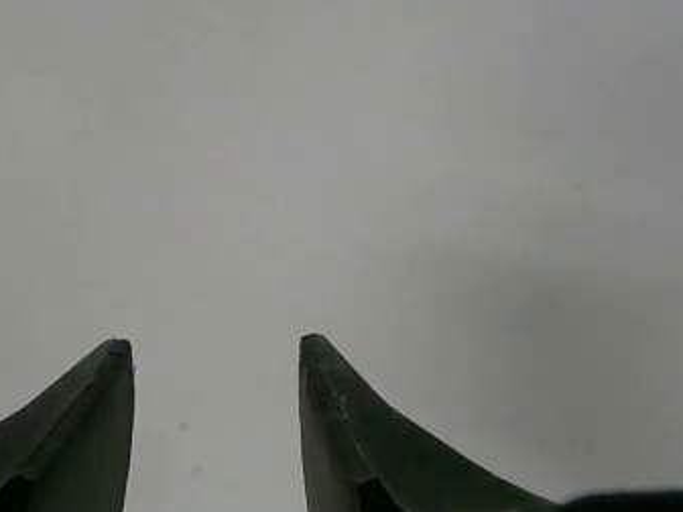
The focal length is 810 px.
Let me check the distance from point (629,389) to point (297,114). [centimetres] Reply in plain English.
16.3 centimeters
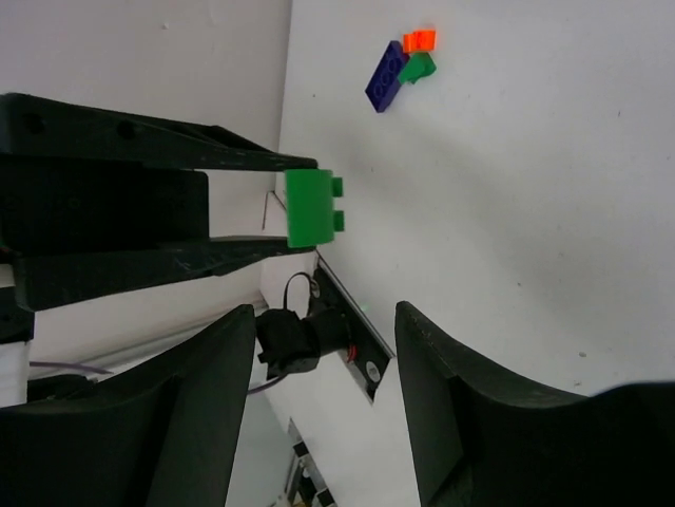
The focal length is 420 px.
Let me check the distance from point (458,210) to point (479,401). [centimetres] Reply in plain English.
34.1 centimeters
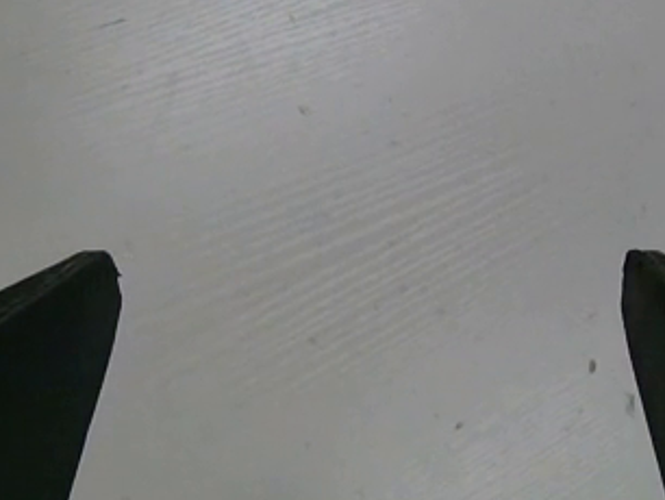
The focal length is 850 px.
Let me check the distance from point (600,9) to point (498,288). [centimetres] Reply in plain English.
14.7 centimeters
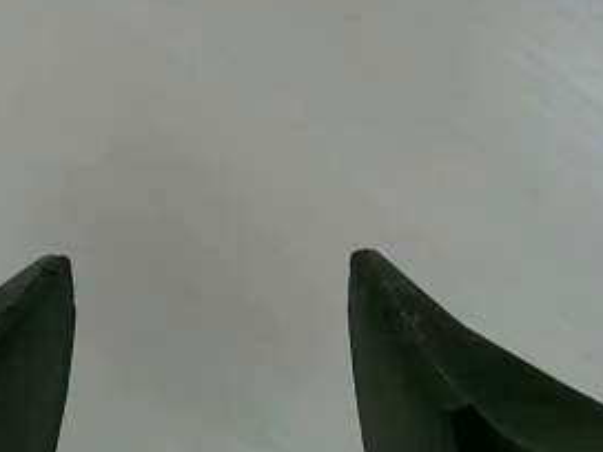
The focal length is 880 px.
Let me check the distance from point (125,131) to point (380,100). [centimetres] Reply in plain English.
11.8 centimeters
